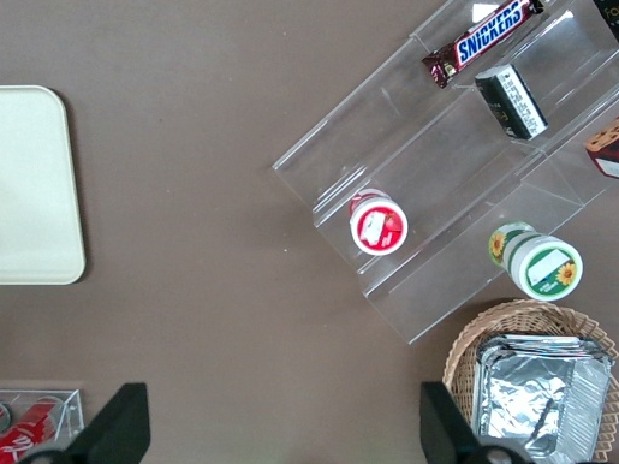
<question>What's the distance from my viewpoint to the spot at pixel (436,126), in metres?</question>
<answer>0.575 metres</answer>
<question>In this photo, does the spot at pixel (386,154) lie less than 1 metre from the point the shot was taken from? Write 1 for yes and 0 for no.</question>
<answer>1</answer>
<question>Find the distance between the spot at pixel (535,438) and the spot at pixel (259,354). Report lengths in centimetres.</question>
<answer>37.3 centimetres</answer>
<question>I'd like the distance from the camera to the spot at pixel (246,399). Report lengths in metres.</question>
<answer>0.696 metres</answer>
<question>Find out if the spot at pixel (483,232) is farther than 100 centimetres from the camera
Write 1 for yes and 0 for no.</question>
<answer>0</answer>
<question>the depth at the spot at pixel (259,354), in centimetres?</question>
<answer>67.4 centimetres</answer>
